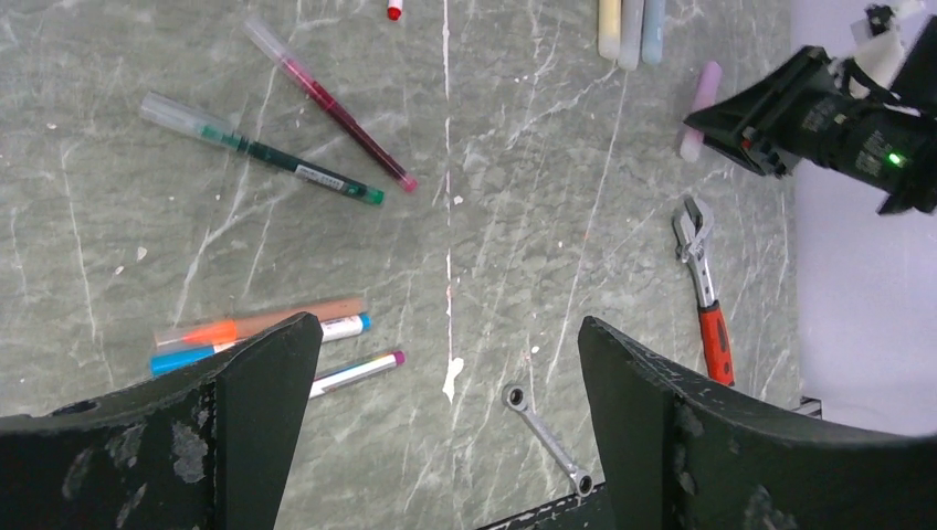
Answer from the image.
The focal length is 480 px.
Prompt: Is the end effector positioned to the right of the green pen located at [260, 148]? Return JSON.
Response: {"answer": true}

Prompt: Assuming the dark red pen located at [332, 106] does not move, does the gripper need to slide leftward to line up with it? Return JSON.
Response: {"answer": true}

